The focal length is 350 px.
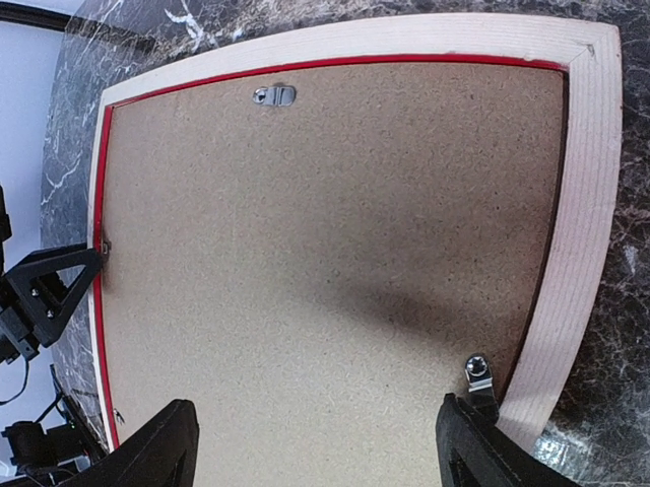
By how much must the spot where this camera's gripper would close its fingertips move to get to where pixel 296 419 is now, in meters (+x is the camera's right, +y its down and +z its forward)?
(-0.009, 0.025, 0.045)

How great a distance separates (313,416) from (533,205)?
114 millimetres

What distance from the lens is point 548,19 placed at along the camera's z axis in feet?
0.229

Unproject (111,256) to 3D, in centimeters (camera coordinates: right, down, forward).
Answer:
(-16.4, 1.0, 24.6)

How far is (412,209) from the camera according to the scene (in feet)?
0.345

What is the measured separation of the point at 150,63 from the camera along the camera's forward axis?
22.8cm

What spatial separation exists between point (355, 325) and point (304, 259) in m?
0.031

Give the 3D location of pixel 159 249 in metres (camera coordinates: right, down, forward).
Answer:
(-0.093, 0.003, 0.194)

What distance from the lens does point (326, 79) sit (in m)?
0.120

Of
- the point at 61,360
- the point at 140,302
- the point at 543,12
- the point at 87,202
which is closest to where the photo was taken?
the point at 543,12

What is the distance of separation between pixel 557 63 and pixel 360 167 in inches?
2.84

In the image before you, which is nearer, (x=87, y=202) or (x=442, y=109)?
(x=442, y=109)

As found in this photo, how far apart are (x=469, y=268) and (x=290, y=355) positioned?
8.0cm

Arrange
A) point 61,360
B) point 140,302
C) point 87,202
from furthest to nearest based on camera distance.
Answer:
point 61,360 → point 87,202 → point 140,302

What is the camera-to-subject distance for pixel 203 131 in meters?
0.163

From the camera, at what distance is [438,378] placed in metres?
0.103

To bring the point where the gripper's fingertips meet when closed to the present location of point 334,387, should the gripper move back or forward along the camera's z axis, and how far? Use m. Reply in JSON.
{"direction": "forward", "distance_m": 0.033}

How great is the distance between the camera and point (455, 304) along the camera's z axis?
0.099 metres

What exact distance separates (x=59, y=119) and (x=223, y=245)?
1.564ft

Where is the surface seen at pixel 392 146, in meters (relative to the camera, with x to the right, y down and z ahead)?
(0.025, -0.031, 0.108)

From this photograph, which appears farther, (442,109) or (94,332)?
(94,332)

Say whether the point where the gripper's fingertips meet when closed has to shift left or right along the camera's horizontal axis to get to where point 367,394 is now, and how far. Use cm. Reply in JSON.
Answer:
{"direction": "right", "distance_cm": 1.8}

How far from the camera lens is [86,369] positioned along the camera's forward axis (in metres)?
0.373

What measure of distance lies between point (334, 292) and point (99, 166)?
0.800 ft

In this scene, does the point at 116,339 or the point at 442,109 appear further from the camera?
the point at 116,339

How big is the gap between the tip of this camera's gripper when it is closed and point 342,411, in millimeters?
35

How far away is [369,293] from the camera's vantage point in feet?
0.380
